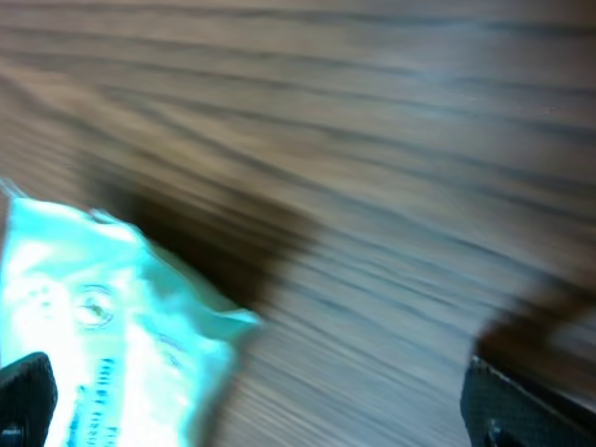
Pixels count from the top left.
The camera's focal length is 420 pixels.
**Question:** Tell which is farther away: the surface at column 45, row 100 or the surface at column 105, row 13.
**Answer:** surface at column 45, row 100

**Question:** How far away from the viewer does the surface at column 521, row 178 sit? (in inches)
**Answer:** 3.2

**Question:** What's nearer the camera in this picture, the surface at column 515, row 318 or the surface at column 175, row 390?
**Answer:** surface at column 515, row 318

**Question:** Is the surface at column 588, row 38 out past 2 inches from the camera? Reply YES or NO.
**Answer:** YES.

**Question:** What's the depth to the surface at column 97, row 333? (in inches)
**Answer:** 4.5

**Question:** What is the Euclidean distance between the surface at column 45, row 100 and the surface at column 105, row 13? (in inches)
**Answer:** 1.7

